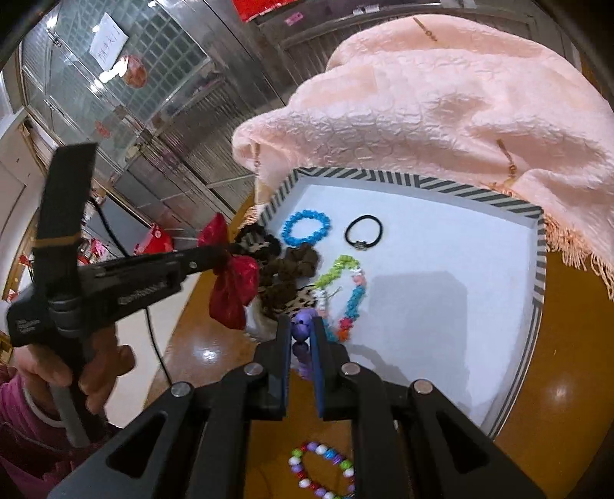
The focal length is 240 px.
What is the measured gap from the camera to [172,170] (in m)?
1.15

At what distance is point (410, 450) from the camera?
0.05 metres

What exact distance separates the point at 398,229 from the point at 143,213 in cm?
281.1

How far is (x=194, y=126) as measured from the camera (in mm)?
774

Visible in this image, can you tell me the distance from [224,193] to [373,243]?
114.5 centimetres

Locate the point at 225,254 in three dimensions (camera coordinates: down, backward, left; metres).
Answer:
(-0.007, -0.200, 0.063)

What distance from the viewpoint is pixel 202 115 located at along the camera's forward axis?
27.78 inches

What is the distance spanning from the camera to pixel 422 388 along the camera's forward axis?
6.0cm

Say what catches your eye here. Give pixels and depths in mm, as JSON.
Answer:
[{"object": "bow", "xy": [233, 284], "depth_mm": 192}]

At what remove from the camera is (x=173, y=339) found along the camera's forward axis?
0.34 meters

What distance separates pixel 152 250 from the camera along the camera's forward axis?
2.25 metres

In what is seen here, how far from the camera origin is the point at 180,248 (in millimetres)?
2272

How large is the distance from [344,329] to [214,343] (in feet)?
0.60

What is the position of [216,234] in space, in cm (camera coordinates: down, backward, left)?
(-2.5, -20.4, 7.3)

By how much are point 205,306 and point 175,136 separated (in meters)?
0.93

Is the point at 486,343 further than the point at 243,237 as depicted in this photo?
No

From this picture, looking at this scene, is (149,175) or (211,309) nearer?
(211,309)

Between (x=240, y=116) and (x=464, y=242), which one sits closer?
(x=464, y=242)
